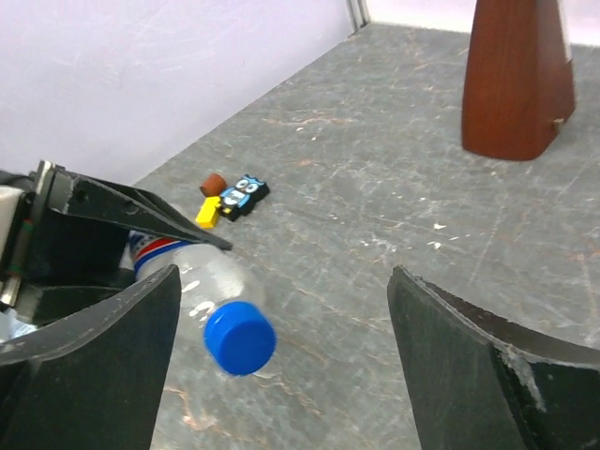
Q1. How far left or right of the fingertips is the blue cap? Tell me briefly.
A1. It's 2.0 centimeters to the left.

